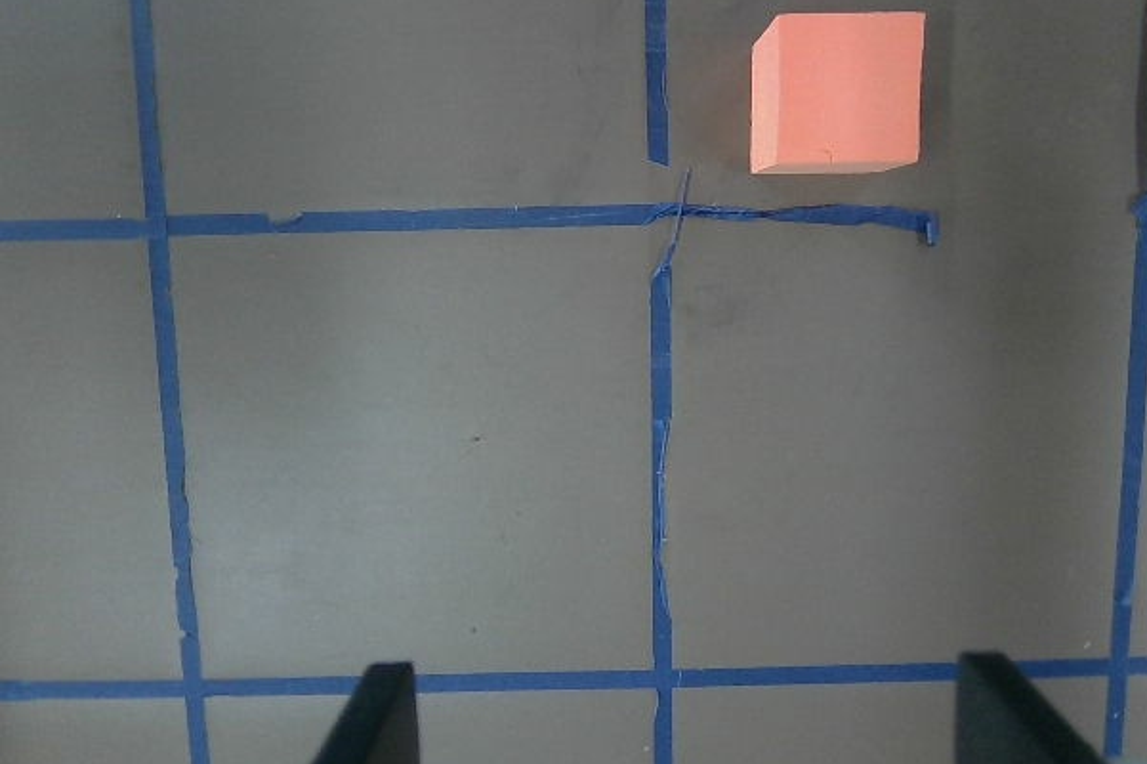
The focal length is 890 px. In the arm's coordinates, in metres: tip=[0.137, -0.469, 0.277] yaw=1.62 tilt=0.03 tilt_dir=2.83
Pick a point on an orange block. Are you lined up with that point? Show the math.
Orange block: pixel (833, 77)
Going straight down, the gripper lands at: (637, 431)
Offset right in the image ~ 0.083 m
Offset up in the image ~ 0.155 m
Image right, in the arm's axes = (cos(yaw), sin(yaw)) = (cos(1.62), sin(1.62)) = (-0.049, 0.999)
Image up, in the arm's axes = (-sin(yaw), cos(yaw)) = (-0.999, -0.049)
Move = offset right * image right + offset up * image up = 0.083 * (-0.049, 0.999) + 0.155 * (-0.999, -0.049) = (-0.159, 0.075) m
Target = tip + move = (0.137, -0.469) + (-0.159, 0.075) = (-0.022, -0.394) m
Length of the move = sqrt((-0.159)**2 + 0.075**2) = 0.176 m
Lined up (within 0.02 m)? 0.176 >= 0.02, so no
